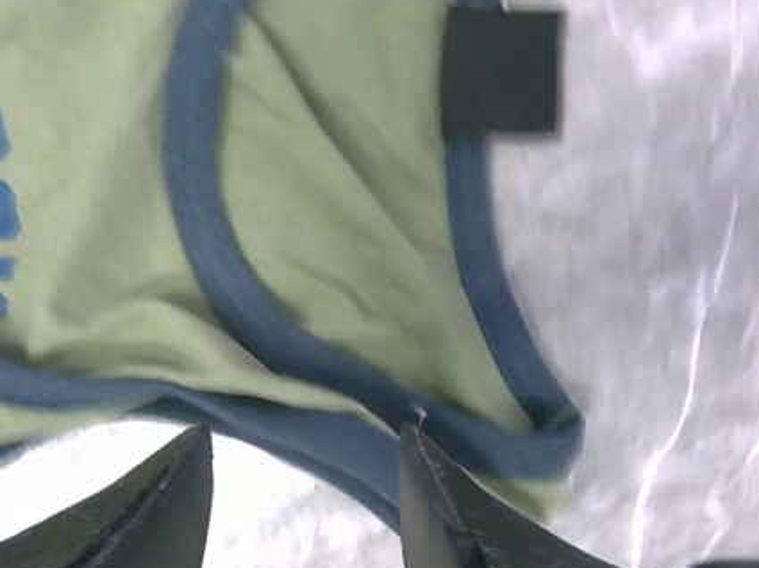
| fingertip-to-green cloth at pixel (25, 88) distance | 148 millimetres |
